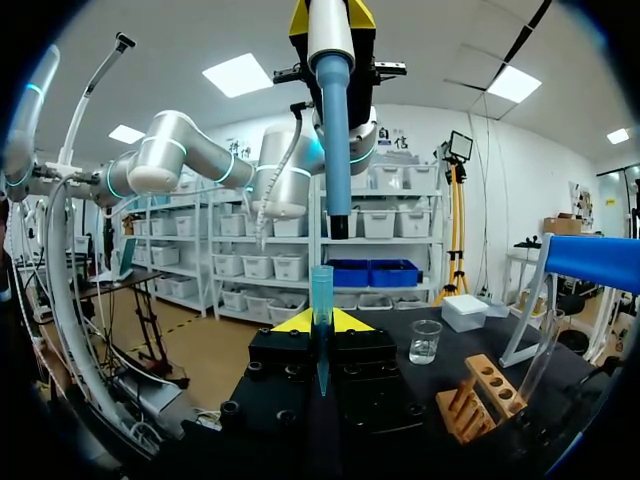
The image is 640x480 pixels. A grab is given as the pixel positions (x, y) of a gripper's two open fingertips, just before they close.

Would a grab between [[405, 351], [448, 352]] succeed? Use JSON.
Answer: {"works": false, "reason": "misses"}

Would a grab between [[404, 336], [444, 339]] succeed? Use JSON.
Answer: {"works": true}

